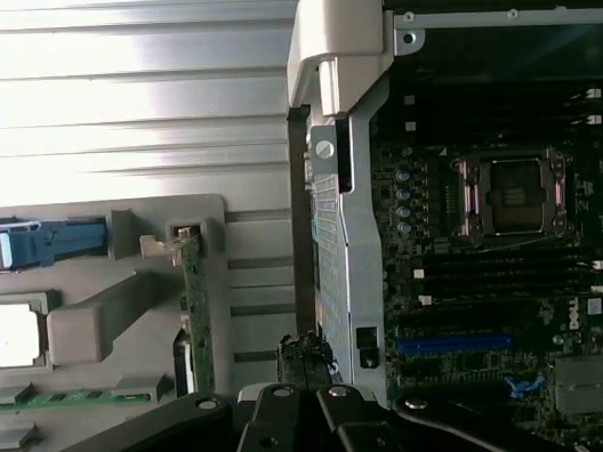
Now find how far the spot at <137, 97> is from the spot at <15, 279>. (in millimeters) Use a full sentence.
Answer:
The spot at <15, 279> and the spot at <137, 97> sit about 180 millimetres from each other.
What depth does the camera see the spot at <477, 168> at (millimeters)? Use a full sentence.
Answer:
The spot at <477, 168> sits 365 millimetres from the camera.
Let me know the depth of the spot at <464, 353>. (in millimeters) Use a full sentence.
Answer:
The camera depth at the spot at <464, 353> is 375 millimetres.
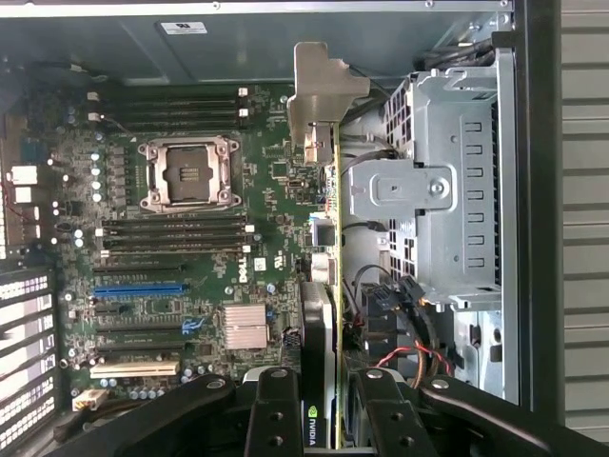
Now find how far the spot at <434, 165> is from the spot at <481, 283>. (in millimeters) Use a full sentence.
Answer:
The spot at <481, 283> and the spot at <434, 165> sit about 107 millimetres from each other.
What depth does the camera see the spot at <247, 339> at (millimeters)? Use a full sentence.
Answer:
The spot at <247, 339> sits 387 millimetres from the camera.
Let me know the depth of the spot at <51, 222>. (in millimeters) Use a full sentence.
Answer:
The camera depth at the spot at <51, 222> is 375 millimetres.
